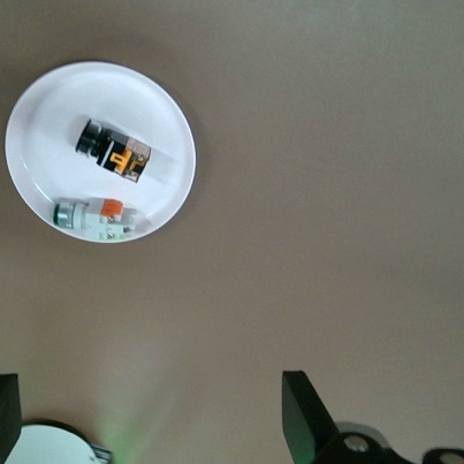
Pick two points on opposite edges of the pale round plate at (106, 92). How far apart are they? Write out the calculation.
Real size ≈ 18.4 cm
Edges: (6, 151), (195, 151)
Size in pixels = 195 − 6 = 189 px
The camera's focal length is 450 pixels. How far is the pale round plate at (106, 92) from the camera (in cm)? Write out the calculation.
Distance = focal length × real size / size in pixels = 450 × 18.4 / 189 = 43.8 cm
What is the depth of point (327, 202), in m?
0.47
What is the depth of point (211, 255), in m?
0.50
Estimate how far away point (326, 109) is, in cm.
42.5
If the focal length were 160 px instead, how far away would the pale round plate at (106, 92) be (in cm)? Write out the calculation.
Distance = focal length × real size / size in pixels = 160 × 18.4 / 189 = 15.6 cm
